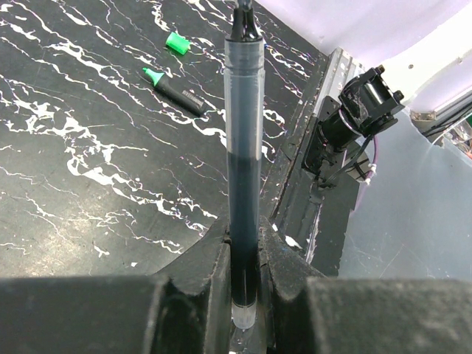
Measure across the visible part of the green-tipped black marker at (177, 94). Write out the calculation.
Actual size: about 9.9 cm
Opposite edges: (143, 70), (204, 112)
Size in the image = sqrt((204 - 143)^2 + (112 - 70)^2) = 74 px
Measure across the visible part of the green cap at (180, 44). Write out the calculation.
Actual size: about 3.4 cm
Opposite edges: (168, 37), (188, 49)
Size in the image = sqrt((188 - 168)^2 + (49 - 37)^2) = 23 px
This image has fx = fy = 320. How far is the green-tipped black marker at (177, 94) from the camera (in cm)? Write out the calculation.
Depth = focal length * actual size / size in the image = 320 * 9.9 / 74 = 42.8 cm
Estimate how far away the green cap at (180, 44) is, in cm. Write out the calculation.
Depth = focal length * actual size / size in the image = 320 * 3.4 / 23 = 47.3 cm
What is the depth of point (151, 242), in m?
0.348
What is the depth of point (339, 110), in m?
0.511
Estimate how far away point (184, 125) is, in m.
0.439
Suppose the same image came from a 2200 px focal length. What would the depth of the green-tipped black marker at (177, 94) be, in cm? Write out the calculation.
Depth = focal length * actual size / size in the image = 2200 * 9.9 / 74 = 294.3 cm
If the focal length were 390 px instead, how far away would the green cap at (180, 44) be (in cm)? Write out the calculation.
Depth = focal length * actual size / size in the image = 390 * 3.4 / 23 = 57.7 cm
